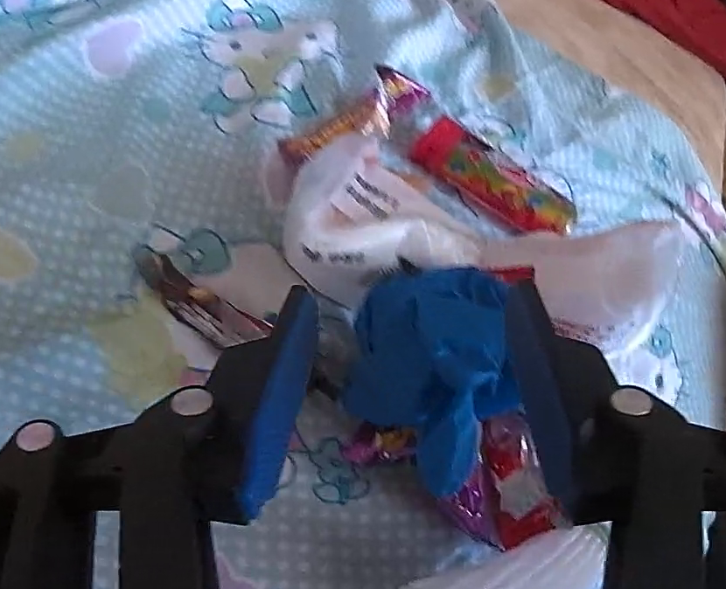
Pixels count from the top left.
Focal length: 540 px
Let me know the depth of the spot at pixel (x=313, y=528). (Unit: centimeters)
approx. 16.8 cm
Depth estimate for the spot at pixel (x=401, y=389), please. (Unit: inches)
approx. 6.5 in
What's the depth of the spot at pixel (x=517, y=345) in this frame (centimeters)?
approx. 11.1 cm
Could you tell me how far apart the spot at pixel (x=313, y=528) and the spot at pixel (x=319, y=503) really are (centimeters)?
approx. 0.9 cm
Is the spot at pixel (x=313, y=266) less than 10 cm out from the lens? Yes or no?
no
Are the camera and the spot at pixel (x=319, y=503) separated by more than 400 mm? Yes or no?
no
